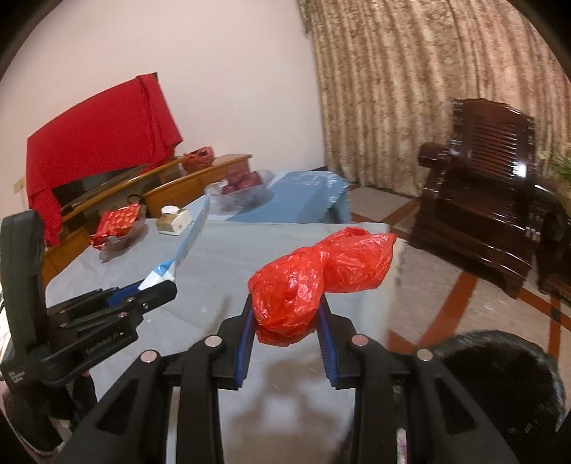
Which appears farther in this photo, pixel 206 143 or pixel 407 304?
pixel 206 143

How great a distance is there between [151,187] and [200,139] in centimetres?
58.2

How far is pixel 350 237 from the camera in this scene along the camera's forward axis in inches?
5.29

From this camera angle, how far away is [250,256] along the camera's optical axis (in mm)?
486

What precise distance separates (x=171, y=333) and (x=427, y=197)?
127.1 cm

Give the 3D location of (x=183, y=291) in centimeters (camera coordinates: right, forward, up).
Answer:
(-21.4, 41.7, -10.1)

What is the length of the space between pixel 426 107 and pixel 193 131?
2.008 m

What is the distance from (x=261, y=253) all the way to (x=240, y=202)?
30.4 centimetres

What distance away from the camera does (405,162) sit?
5.836ft

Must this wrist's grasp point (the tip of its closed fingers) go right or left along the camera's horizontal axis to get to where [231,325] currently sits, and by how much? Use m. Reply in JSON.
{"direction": "left", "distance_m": 0.025}

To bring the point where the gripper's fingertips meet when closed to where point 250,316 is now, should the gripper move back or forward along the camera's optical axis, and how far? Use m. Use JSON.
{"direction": "back", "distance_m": 0.033}

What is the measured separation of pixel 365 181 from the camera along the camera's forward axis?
7.327ft

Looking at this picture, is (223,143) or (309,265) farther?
(223,143)

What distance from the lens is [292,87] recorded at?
1915 mm

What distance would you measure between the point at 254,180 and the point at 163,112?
996mm

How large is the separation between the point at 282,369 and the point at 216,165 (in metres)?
1.445

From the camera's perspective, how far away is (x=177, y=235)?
66.6 cm

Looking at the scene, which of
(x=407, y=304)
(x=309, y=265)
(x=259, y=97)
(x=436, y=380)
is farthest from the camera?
(x=259, y=97)

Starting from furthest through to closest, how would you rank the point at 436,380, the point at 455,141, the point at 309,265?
the point at 455,141 → the point at 309,265 → the point at 436,380

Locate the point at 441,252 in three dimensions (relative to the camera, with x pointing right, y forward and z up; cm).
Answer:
(95.8, 109.8, -5.8)

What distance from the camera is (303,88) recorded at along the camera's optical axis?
199.8 centimetres

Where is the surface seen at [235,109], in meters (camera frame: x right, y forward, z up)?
(-0.455, 1.675, 1.207)

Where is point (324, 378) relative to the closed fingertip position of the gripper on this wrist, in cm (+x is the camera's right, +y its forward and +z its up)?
(4.6, 9.9, -12.8)

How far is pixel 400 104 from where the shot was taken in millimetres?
1512

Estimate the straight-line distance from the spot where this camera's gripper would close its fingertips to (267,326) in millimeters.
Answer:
33

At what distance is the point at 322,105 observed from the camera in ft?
7.196
